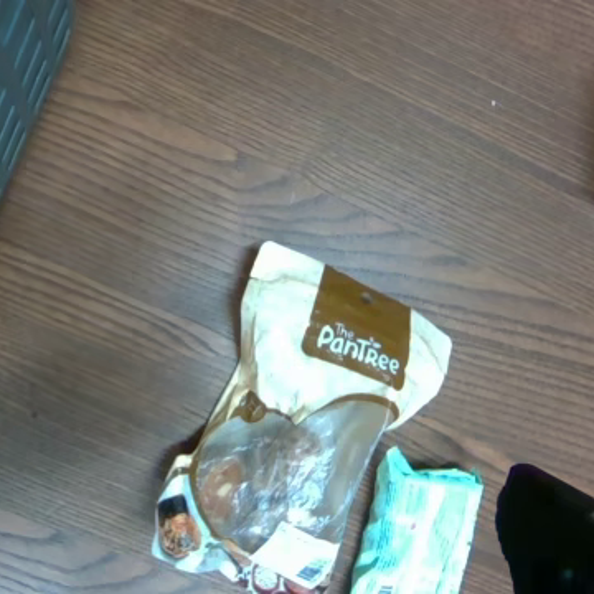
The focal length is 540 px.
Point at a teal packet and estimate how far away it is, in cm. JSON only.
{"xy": [419, 530], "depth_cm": 35.6}
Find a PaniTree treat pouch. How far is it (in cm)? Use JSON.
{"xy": [342, 365], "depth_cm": 33.2}
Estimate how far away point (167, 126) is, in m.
0.371
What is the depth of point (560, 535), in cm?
7.8
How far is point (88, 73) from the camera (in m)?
0.365
